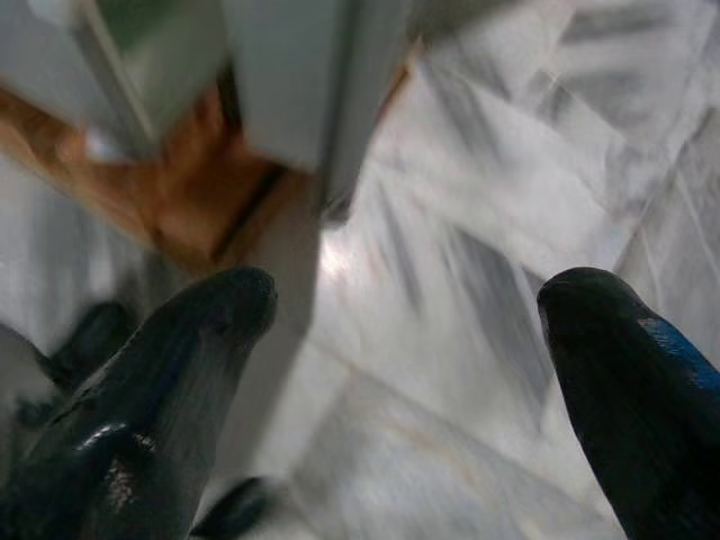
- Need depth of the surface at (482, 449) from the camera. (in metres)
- 0.711 metres
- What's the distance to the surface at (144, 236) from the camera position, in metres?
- 0.680 metres
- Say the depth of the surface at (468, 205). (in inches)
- 32.9 inches
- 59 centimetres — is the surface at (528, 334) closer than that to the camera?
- no
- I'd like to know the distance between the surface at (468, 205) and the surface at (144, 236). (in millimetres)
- 550 millimetres
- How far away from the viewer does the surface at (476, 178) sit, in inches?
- 33.6 inches
